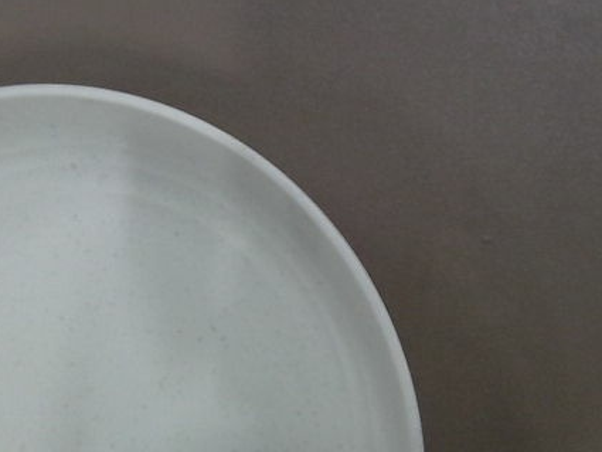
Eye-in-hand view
Compute the norm of the vector from the spot at 395,363 to the spot at 374,432. Measure in m. 0.022 m
distance camera the spot at 374,432
Measure in m. 0.179 m
So how far away from us is the spot at 553,434 in this picture in m? 0.181 m
How far into the scene is the spot at 288,54, counting from the camera in m? 0.191 m
How far off is the spot at 306,420 from whoever took this picture in m? 0.190 m
In the actual world, the spot at 99,128 is how far from the spot at 561,441 in m? 0.157 m
So is the spot at 99,128 further from the camera than 0.4 m, would you say? no
how far the spot at 306,420 from the spot at 553,434
Measure in m. 0.070 m
